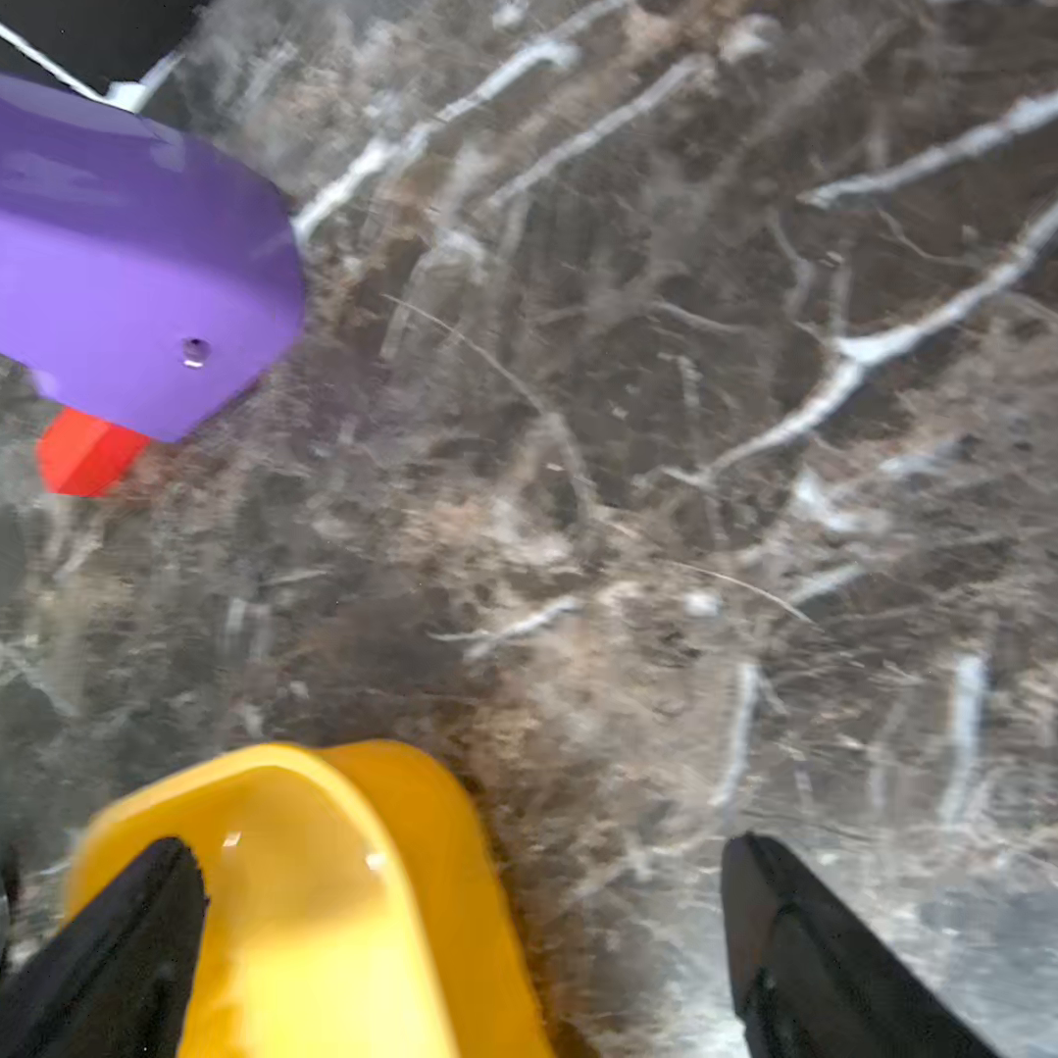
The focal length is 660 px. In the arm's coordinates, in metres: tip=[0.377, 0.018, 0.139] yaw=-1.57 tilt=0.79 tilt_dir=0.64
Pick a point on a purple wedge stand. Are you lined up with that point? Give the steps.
Purple wedge stand: pixel (42, 218)
Going straight down, the gripper lands at: (672, 716)
Error right in the picture: about -0.171 m
Error up in the picture: about 0.147 m
Picture right, in the arm's axes = (cos(yaw), sin(yaw)) = (cos(-1.57), sin(-1.57)) = (0.001, -1.000)
Picture up, in the arm's axes = (-sin(yaw), cos(yaw)) = (1.000, 0.001)
Move = error right * picture right + error up * picture up = -0.171 * (0.001, -1.000) + 0.147 * (1.000, 0.001) = (0.147, 0.171) m
Target = tip + move = (0.377, 0.018) + (0.147, 0.171) = (0.524, 0.189) m
Distance to move = sqrt(0.147^2 + 0.171^2) = 0.225 m
Lined up (within 0.02 m)? 0.225 >= 0.02, so no
